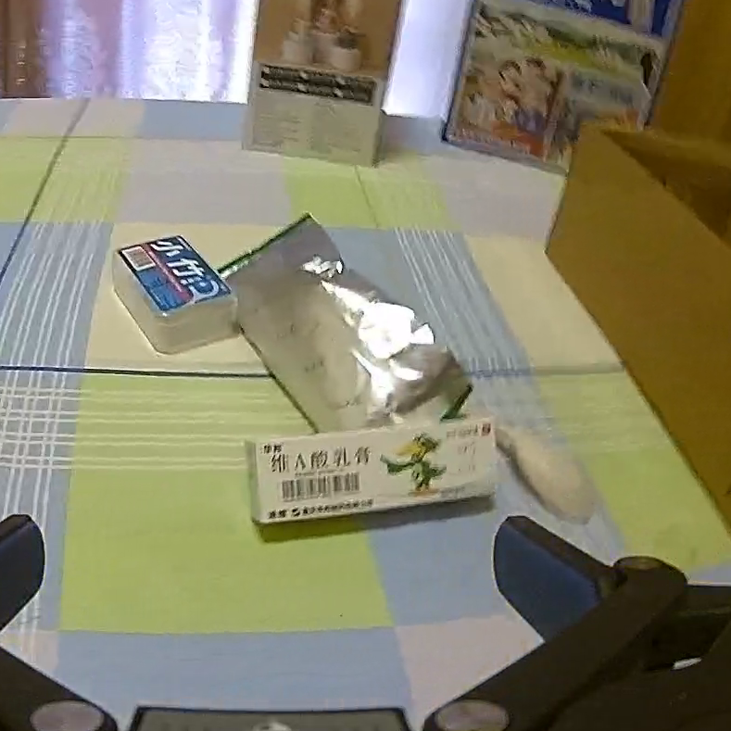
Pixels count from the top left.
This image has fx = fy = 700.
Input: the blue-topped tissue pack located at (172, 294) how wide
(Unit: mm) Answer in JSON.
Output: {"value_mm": 59}
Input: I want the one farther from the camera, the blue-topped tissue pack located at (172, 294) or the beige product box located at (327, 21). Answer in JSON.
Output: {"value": "beige product box"}
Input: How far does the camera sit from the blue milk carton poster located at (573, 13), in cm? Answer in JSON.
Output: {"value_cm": 60.8}
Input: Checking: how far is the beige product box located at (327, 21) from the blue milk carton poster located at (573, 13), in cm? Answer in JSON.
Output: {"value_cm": 27.1}
